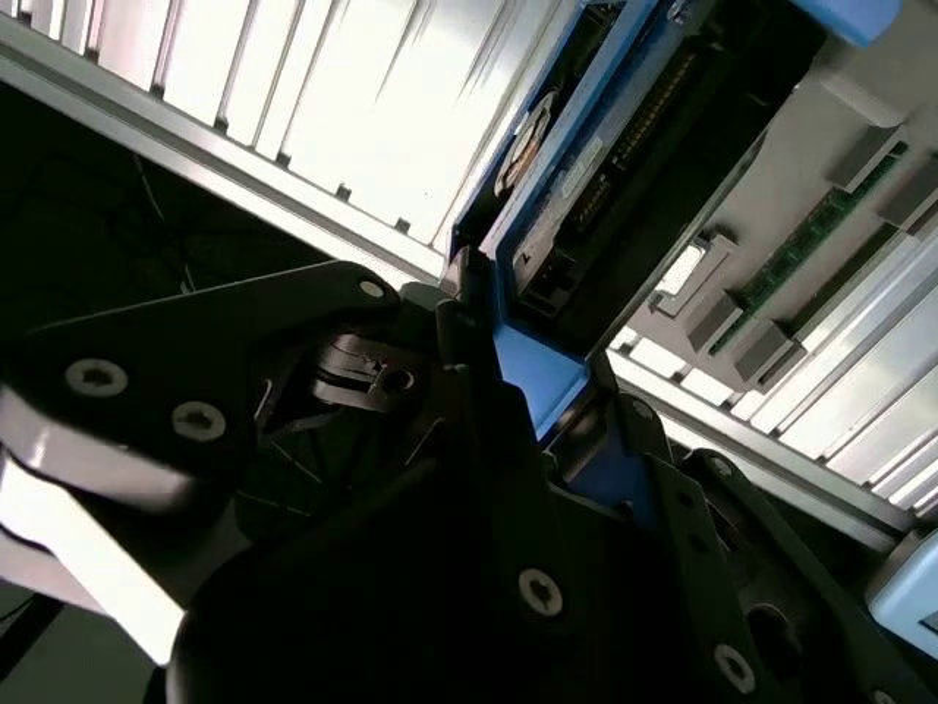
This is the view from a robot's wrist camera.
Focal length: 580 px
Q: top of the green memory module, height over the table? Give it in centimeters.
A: It reaches 2.9 cm.
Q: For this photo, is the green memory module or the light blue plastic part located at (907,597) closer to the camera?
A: I'd say the green memory module.
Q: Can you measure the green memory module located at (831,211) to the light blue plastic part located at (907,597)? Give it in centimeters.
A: Estimated: 28.4 cm.
